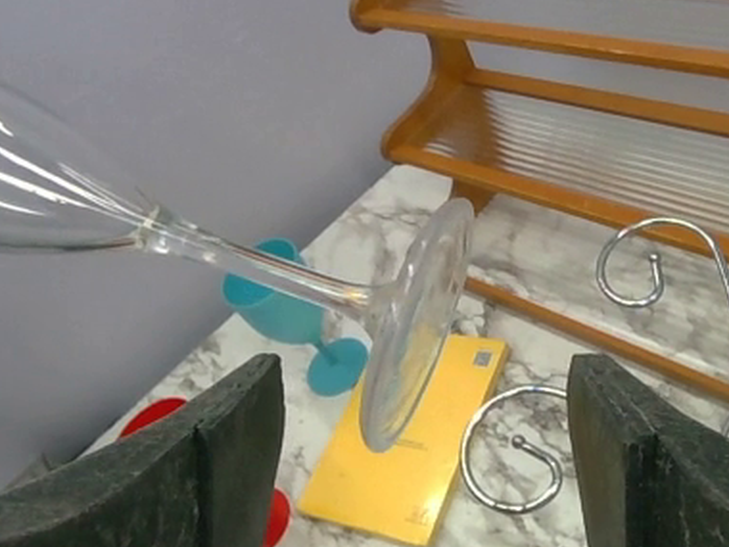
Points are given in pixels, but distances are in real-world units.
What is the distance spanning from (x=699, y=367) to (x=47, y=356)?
2.357 feet

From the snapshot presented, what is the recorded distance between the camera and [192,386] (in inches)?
36.72

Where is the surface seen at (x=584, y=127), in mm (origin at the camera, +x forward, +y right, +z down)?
(817, 244, -162)

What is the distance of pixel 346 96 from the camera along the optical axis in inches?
39.94

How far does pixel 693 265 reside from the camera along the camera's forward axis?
0.716 metres

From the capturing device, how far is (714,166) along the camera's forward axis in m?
0.694

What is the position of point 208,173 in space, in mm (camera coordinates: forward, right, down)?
(947, -187, -121)

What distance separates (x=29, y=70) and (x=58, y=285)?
23.8 cm

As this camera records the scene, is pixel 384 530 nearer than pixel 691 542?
No

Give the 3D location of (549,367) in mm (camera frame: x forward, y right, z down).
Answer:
(718, 180, 91)

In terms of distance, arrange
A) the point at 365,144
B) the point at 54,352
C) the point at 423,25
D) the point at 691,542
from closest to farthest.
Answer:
the point at 691,542 < the point at 423,25 < the point at 54,352 < the point at 365,144

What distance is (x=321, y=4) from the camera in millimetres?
946

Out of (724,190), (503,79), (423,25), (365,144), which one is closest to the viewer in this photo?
(423,25)

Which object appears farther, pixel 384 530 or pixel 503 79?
pixel 503 79

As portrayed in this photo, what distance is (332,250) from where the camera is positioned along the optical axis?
3.221 ft

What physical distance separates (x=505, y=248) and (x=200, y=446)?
76.9 cm

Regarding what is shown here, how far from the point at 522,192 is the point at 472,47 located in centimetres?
24.1

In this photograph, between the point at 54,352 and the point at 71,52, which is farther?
the point at 54,352

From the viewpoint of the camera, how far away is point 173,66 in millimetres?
877

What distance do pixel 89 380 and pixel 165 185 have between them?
10.12 inches

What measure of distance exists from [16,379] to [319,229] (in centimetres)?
41.0

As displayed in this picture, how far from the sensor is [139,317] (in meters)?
0.967

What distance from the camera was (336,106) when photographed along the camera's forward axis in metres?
1.010
